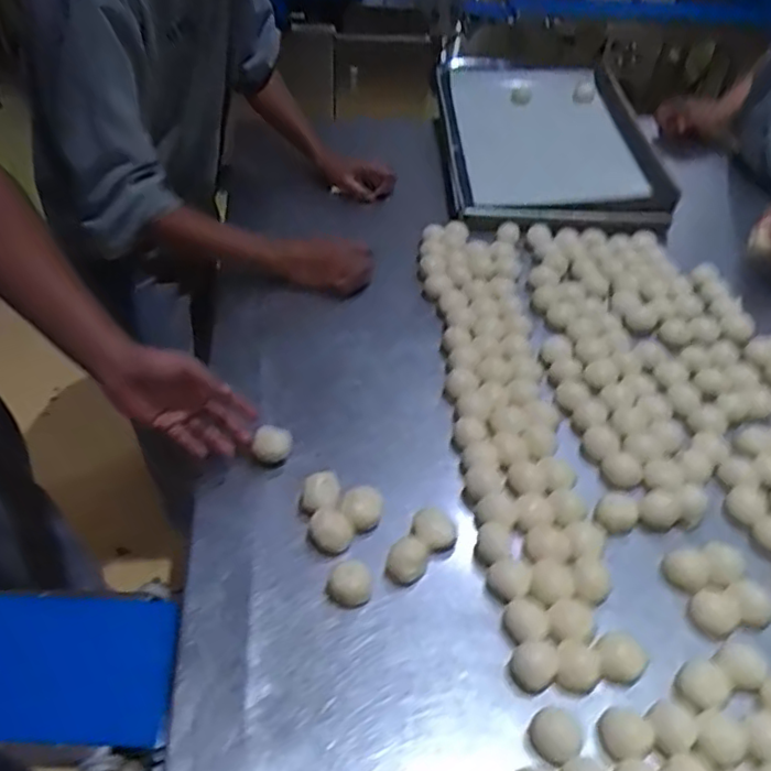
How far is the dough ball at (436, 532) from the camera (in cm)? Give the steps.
Edge pixels: (417, 512), (453, 546)
Actual size ≈ 5.3 cm
Size in pixels = √((453 - 417)² + (546 - 512)²) = 50 px
Focal length ≈ 700 px
Distance from the camera = focal length · actual size / size in pixels = 700 · 5.3 / 50 = 74.2 cm
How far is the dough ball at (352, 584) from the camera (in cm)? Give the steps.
Edge pixels: (350, 559), (349, 608)
Actual size ≈ 4.9 cm
Size in pixels = √((350 - 349)² + (608 - 559)²) = 49 px
Distance from the camera = focal length · actual size / size in pixels = 700 · 4.9 / 49 = 70.0 cm
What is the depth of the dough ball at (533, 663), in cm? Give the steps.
Edge pixels: (533, 640), (533, 694)
Actual size ≈ 5.0 cm
Size in pixels = 694 - 640 = 54 px
Distance from the camera = focal length · actual size / size in pixels = 700 · 5.0 / 54 = 64.8 cm
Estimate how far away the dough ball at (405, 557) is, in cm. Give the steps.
Edge pixels: (407, 535), (407, 586)
Actual size ≈ 5.3 cm
Size in pixels = 586 - 535 = 51 px
Distance from the camera = focal length · actual size / size in pixels = 700 · 5.3 / 51 = 72.7 cm
